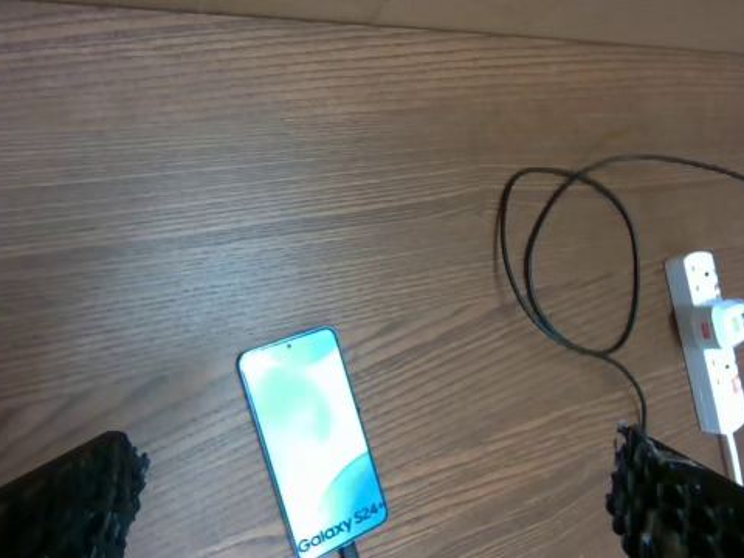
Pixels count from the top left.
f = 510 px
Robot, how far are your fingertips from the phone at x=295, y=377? 282 mm
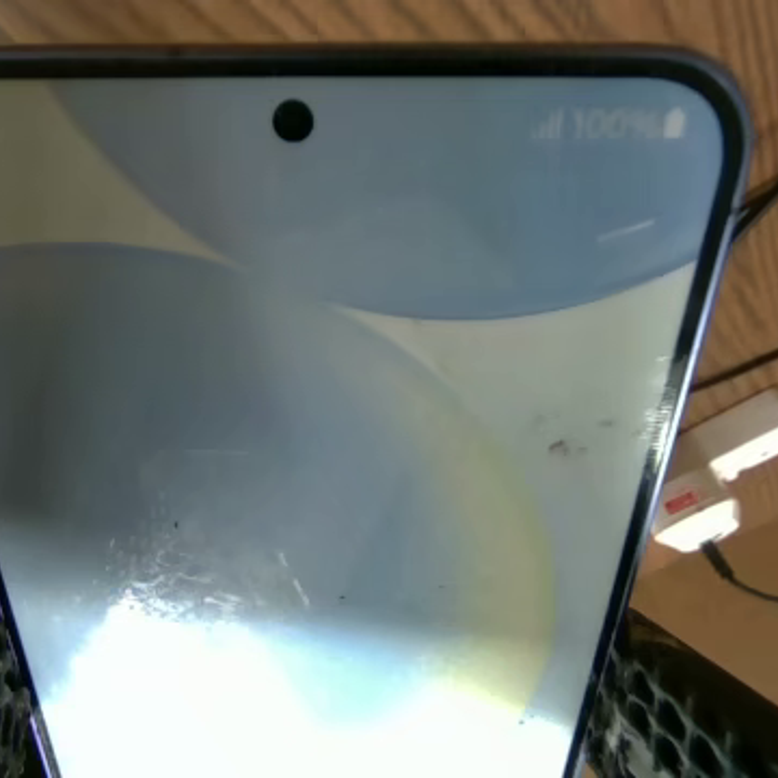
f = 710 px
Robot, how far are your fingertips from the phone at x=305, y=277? 55 mm
